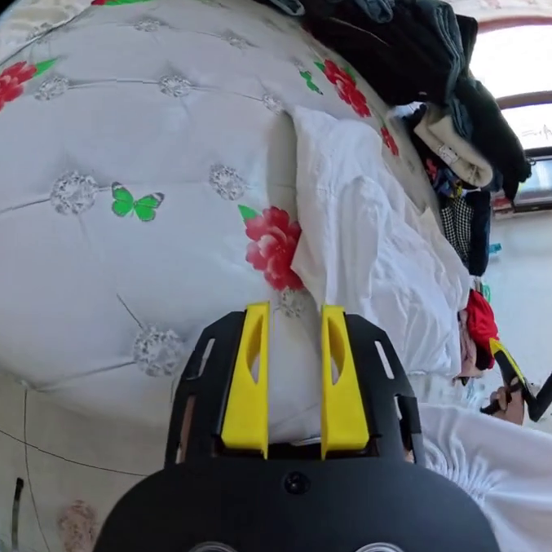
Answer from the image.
From where this photo was taken, how far away is the surface at (490, 320)? (in cm)
76 centimeters

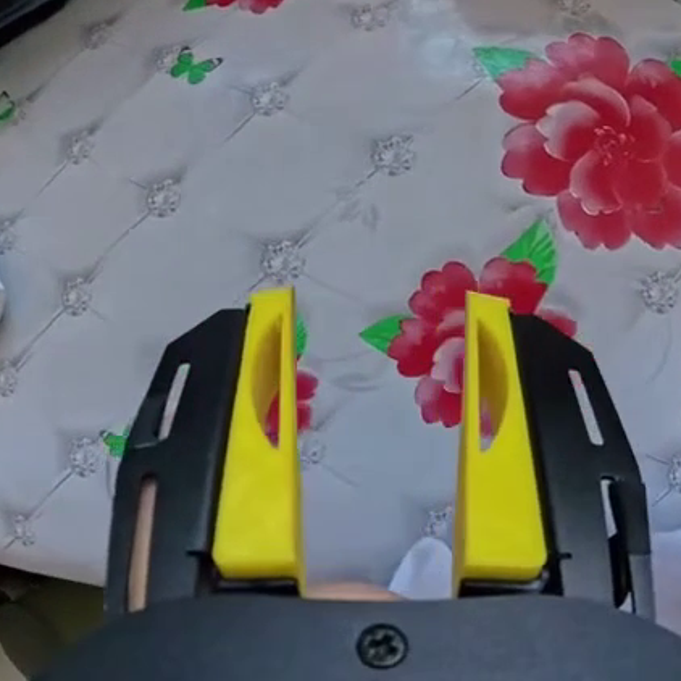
From where this photo was taken, how far away is the surface at (134, 42)? (in cm)
43 centimeters

